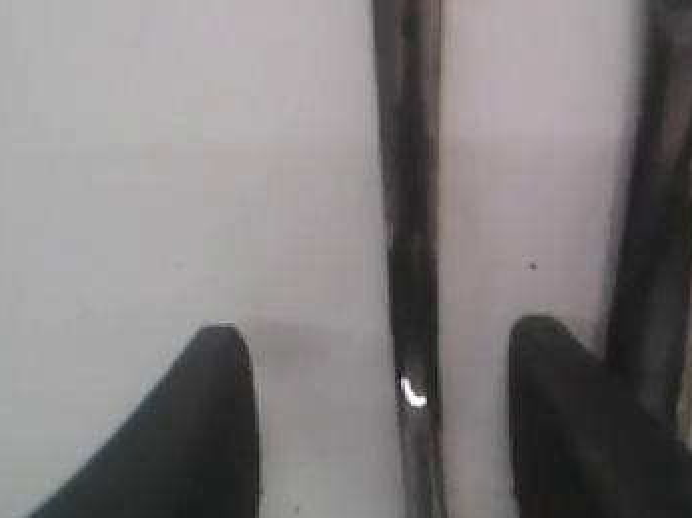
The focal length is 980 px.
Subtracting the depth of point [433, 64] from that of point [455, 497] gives 23 millimeters.
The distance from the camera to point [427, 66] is 122 millimeters.
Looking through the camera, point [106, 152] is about 137 millimeters away.
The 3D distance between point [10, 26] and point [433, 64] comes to 59 millimeters.
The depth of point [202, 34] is 130 millimeters.
